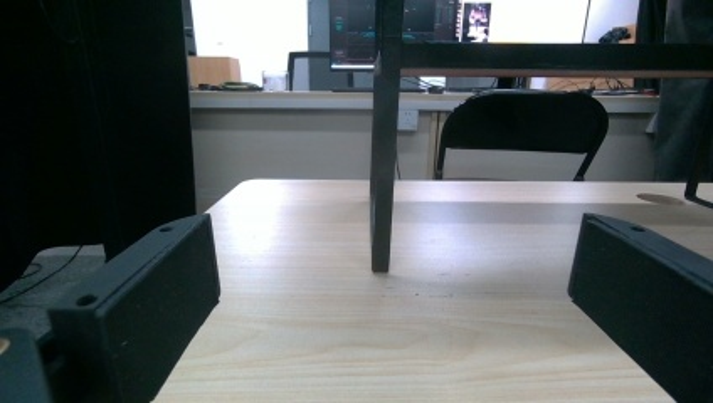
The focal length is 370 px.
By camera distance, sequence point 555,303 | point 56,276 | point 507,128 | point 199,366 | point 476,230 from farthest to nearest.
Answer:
point 56,276 → point 507,128 → point 476,230 → point 555,303 → point 199,366

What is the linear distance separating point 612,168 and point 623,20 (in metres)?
3.347

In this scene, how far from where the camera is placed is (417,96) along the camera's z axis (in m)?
1.476

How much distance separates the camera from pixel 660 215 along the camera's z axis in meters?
0.382

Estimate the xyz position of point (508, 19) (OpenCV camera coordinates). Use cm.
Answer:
(69.9, -82.6, 164.4)

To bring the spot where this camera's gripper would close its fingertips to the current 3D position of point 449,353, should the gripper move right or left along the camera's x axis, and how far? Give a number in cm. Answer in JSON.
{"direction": "right", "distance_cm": 3.9}

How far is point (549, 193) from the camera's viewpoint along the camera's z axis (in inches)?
17.95

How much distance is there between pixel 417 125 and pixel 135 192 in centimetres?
106.4

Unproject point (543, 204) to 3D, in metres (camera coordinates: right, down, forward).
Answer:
(0.217, 0.003, 0.417)

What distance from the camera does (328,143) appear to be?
1505 mm

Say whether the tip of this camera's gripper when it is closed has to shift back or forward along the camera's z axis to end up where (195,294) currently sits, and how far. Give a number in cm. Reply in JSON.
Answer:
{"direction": "back", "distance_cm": 2.8}

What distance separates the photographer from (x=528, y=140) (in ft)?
3.229

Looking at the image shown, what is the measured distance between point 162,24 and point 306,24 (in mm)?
3151

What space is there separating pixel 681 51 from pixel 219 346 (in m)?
0.330

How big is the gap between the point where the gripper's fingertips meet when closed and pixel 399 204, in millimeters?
305

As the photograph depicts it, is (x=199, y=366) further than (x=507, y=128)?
No

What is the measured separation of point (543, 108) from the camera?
3.047ft

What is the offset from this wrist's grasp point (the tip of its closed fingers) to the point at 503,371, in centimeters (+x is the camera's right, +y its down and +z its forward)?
(6.2, 7.7, 6.5)

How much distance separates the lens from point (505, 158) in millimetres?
1439

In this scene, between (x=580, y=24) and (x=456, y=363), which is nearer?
(x=456, y=363)

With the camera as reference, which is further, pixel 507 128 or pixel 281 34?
pixel 281 34

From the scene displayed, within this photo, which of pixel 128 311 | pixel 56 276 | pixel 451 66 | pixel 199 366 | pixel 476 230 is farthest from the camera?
pixel 56 276

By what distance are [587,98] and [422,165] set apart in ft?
2.372

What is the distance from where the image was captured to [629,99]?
1413 millimetres

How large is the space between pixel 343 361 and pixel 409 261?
11.8 cm

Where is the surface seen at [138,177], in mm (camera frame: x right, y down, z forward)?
(-698, -77, 1173)

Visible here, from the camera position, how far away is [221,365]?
181 mm
